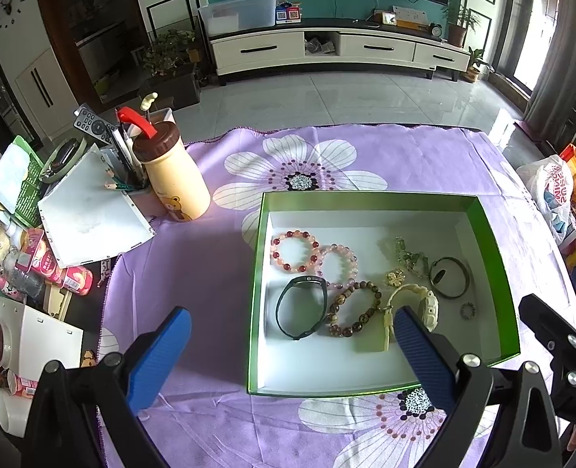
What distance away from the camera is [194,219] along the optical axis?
0.352 meters

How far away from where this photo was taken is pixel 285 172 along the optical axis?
15.37 inches

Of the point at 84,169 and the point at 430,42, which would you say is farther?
the point at 430,42

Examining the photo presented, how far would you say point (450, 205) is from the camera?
273 millimetres

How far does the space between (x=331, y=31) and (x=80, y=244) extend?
1.835m

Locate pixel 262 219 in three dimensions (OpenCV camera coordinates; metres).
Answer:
(-0.026, -0.015, 0.259)

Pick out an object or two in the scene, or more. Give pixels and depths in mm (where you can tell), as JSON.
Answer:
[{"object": "pen holder", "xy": [129, 170], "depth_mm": 318}, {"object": "white watch", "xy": [423, 304], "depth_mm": 235}, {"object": "brown bead bracelet", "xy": [354, 310]}, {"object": "black band", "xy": [302, 312]}, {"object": "small ring", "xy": [468, 310]}, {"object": "dark bangle", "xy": [450, 278]}]

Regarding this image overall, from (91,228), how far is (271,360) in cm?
29.9

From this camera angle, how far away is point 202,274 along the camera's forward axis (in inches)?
11.98

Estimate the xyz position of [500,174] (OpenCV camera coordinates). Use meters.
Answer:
(0.443, -0.126, 0.370)

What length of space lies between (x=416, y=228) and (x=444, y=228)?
0.047m

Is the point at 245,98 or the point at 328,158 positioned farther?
the point at 245,98

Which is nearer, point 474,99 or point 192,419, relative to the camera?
point 192,419

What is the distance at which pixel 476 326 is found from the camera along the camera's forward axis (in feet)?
0.770

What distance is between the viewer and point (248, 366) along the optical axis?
179 mm

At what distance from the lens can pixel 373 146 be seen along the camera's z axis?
414mm

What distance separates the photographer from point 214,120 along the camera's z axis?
1.288 m

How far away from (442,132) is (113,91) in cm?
304.9
